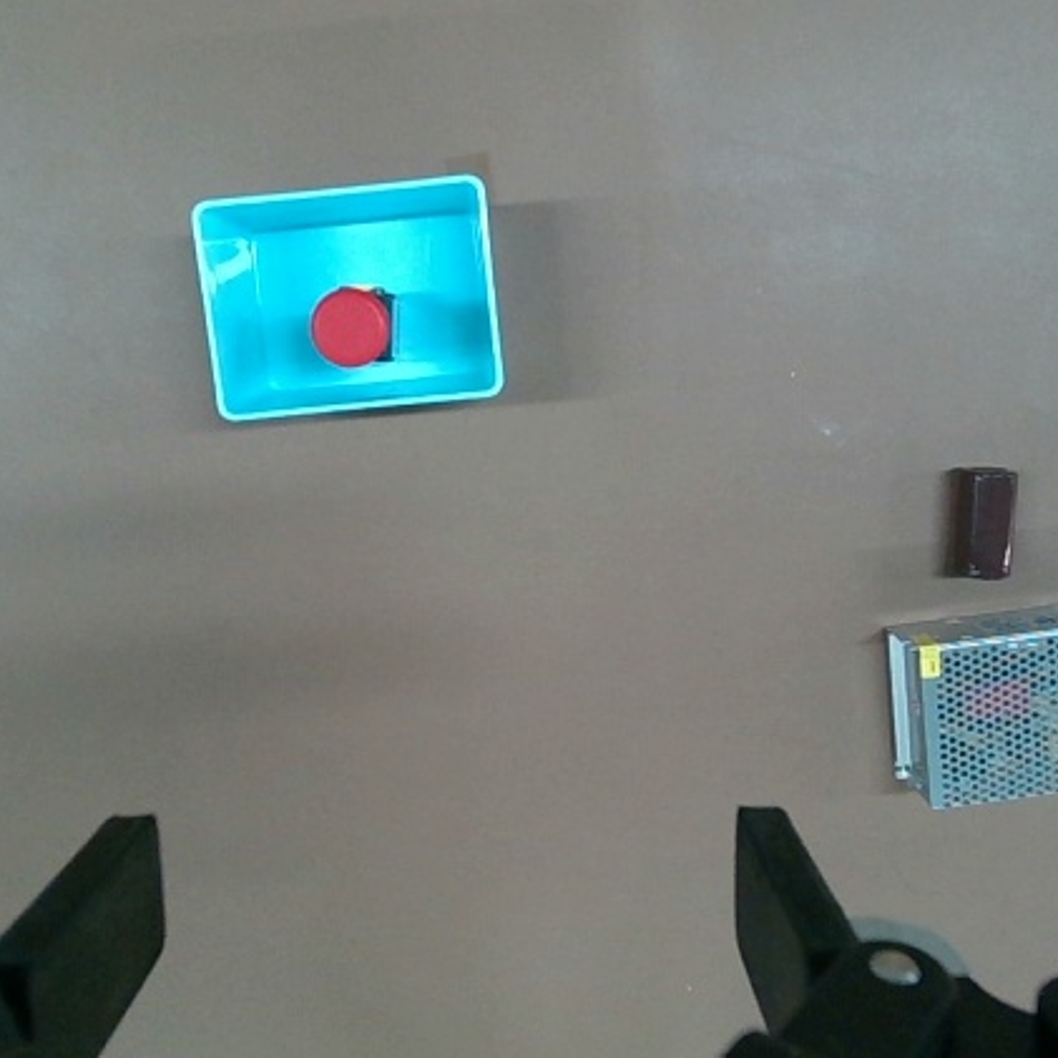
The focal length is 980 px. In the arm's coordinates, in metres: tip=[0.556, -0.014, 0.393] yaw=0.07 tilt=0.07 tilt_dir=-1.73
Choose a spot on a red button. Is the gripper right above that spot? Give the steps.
Red button: at (353, 315)
Going straight down, the gripper lands at: (508, 467)
Offset right in the picture ≈ -0.071 m
Offset up in the picture ≈ 0.088 m
Picture right, in the arm's axes = (cos(yaw), sin(yaw)) = (cos(0.07), sin(0.07)) = (0.998, 0.070)
Picture up, in the arm's axes = (-sin(yaw), cos(yaw)) = (-0.070, 0.998)
Move = offset right · picture right + offset up · picture up = -0.071 · (0.998, 0.070) + 0.088 · (-0.070, 0.998) = (-0.077, 0.083) m
Target = tip + move = (0.556, -0.014) + (-0.077, 0.083) = (0.479, 0.069) m
Distance to move = √((-0.077)² + 0.083²) = 0.113 m
Lined up (within 0.02 m)? 0.113 ≥ 0.02, so no
